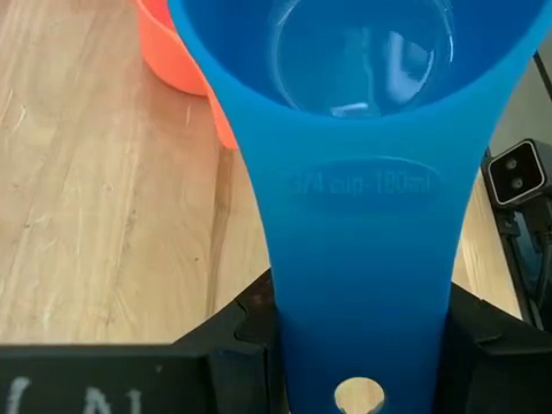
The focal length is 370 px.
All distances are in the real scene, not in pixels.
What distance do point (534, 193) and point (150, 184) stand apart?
0.276 metres

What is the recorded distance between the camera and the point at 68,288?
192 millimetres

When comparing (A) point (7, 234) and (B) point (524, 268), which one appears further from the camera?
(B) point (524, 268)

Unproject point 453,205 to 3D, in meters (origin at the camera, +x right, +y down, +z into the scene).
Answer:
(0.031, 0.000, 0.063)

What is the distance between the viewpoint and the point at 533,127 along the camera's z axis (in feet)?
5.709

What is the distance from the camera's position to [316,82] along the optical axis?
90mm

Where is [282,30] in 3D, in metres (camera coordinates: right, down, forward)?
(0.002, -0.042, 0.088)

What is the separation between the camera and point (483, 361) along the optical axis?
0.053 meters

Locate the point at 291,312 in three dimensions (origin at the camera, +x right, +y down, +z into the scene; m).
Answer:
(0.003, 0.021, 0.076)

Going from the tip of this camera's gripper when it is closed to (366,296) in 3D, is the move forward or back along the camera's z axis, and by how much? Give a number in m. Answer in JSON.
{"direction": "back", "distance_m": 0.037}

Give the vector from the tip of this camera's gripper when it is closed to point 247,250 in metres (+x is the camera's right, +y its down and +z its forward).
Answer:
(-0.037, 0.006, 0.119)

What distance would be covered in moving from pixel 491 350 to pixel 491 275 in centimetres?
25.8

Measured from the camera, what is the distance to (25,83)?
236mm

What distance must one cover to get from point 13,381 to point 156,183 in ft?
0.655

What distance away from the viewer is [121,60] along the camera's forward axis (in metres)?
0.263

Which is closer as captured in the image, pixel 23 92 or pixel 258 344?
pixel 258 344

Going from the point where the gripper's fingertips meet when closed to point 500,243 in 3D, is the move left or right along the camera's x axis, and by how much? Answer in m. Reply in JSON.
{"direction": "right", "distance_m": 0.165}

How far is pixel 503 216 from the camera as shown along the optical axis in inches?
11.71

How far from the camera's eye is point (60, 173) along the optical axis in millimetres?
217

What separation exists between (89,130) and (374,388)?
0.227 metres

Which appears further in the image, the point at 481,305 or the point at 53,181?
the point at 53,181

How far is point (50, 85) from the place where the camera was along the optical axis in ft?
0.786

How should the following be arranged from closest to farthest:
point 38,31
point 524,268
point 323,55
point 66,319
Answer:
1. point 323,55
2. point 66,319
3. point 38,31
4. point 524,268

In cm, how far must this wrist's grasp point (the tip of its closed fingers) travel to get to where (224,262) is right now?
12.2

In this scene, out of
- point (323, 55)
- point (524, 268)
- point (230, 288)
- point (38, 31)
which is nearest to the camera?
point (323, 55)

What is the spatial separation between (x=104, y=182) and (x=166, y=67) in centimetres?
8.4
